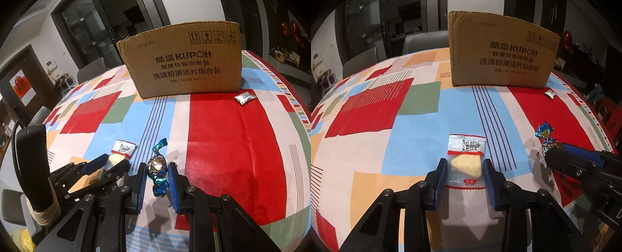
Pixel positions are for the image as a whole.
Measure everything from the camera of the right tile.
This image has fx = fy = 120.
1. I'd like to know which is nearer the camera: the spot at pixel (554, 196) or the box at pixel (503, 58). Answer in a sentence.
In the comparison between the spot at pixel (554, 196) and the box at pixel (503, 58), the closer to the camera is the spot at pixel (554, 196).
2. Camera-to-spot at pixel (513, 220) range? Answer in a sentence.
The z-distance from the camera to the spot at pixel (513, 220) is 4.6 cm.
3. Which is closer to the camera if you compare the tablecloth at pixel (369, 116) and the cheese packet at pixel (467, 161)? Answer in a sentence.
Between the tablecloth at pixel (369, 116) and the cheese packet at pixel (467, 161), the one more in the foreground is the cheese packet.
4. Could you estimate how much farther the spot at pixel (442, 116) is from the camera than the spot at pixel (546, 149)? Answer in a sentence.
The depth of the spot at pixel (442, 116) exceeds that of the spot at pixel (546, 149) by 8.1 cm.
5. Distance from the tablecloth at pixel (369, 116) to the cheese packet at pixel (467, 161)? Answer in a sentence.
The cheese packet at pixel (467, 161) and the tablecloth at pixel (369, 116) sit about 20.5 cm from each other.
